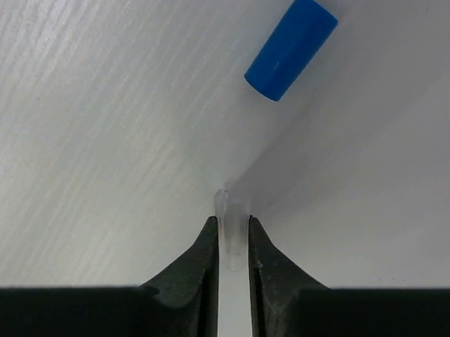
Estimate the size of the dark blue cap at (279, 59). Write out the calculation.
Actual size: about 3.1 cm
Opposite edges: (257, 90), (321, 5)
Size in pixels = sqrt((321 - 257)^2 + (90 - 5)^2) = 106 px
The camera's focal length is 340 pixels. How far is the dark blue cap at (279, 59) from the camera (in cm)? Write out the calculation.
Depth = focal length * actual size / size in pixels = 340 * 3.1 / 106 = 9.9 cm
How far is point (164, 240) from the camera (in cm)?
16.2
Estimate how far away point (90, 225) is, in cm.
15.6
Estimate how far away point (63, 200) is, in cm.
14.7
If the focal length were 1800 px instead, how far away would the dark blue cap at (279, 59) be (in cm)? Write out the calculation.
Depth = focal length * actual size / size in pixels = 1800 * 3.1 / 106 = 52.6 cm
